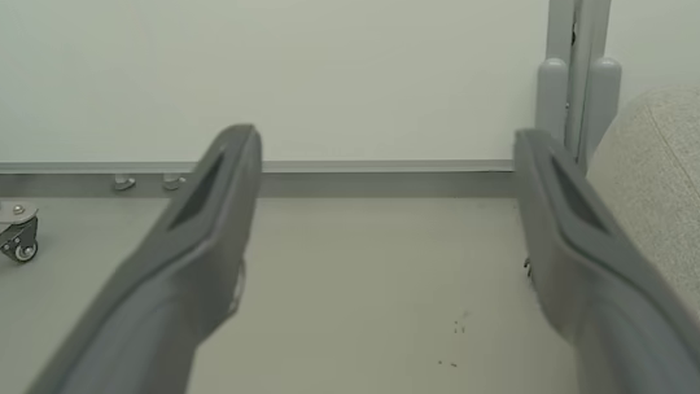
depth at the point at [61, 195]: 42.7 inches.
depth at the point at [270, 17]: 32.7 inches.
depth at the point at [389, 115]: 35.4 inches.
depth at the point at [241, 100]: 35.8 inches.
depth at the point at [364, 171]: 37.7 inches.
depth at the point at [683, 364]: 2.7 inches.
